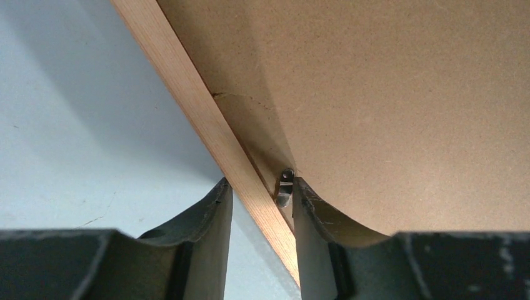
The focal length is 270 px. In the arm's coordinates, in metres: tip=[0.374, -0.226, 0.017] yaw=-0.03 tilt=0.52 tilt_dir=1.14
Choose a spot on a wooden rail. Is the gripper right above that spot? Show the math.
Wooden rail: pixel (188, 87)
Spot straight below the gripper: (264, 184)
Error right in the image ≈ -0.034 m
Error up in the image ≈ 0.056 m
Image right, in the arm's axes = (cos(yaw), sin(yaw)) = (cos(-0.03), sin(-0.03)) = (1.000, -0.030)
Image up, in the arm's axes = (-sin(yaw), cos(yaw)) = (0.030, 1.000)
Move = error right × image right + error up × image up = -0.034 × (1.000, -0.030) + 0.056 × (0.030, 1.000) = (-0.032, 0.057) m
Target = tip + move = (0.374, -0.226) + (-0.032, 0.057) = (0.342, -0.169) m
Length of the move = √((-0.032)² + 0.057²) = 0.065 m
Lined up (within 0.02 m)? 0.065 ≥ 0.02, so no
